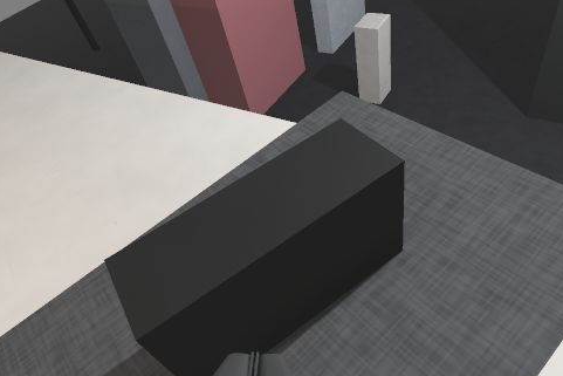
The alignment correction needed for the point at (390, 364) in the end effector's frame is 6.4cm to the right and 7.7cm down.
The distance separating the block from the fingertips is 7.3cm.
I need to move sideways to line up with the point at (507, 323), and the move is 12.9cm to the right.
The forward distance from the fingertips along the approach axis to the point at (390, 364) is 8.4cm.
